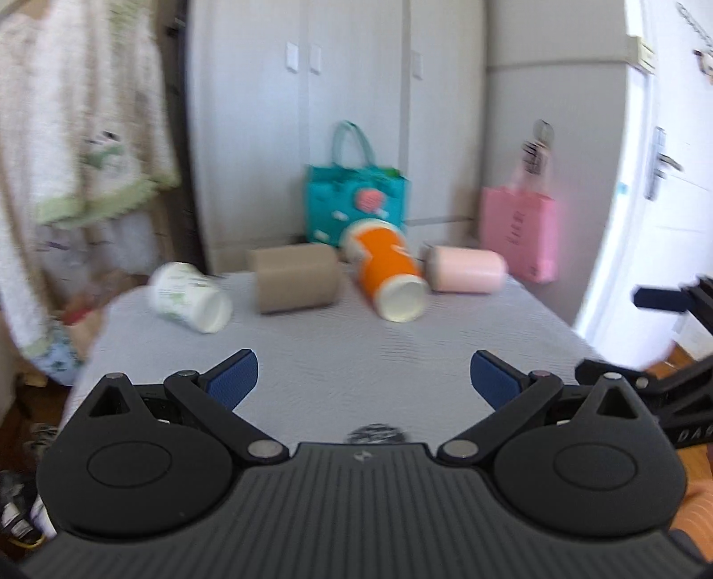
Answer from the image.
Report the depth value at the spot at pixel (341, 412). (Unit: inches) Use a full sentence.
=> The z-distance from the camera to the spot at pixel (341, 412) is 10.5 inches.
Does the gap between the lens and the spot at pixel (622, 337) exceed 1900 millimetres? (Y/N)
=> N.
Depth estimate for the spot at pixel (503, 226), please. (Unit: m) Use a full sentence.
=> Seen from the camera, the spot at pixel (503, 226) lies at a depth of 1.039 metres.
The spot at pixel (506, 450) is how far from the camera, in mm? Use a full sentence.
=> The spot at pixel (506, 450) has a depth from the camera of 56 millimetres.
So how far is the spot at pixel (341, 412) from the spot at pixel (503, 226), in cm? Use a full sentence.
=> Taking depth into account, the spot at pixel (341, 412) and the spot at pixel (503, 226) are 95.8 centimetres apart.
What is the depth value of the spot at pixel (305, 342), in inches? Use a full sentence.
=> The depth of the spot at pixel (305, 342) is 13.7 inches.
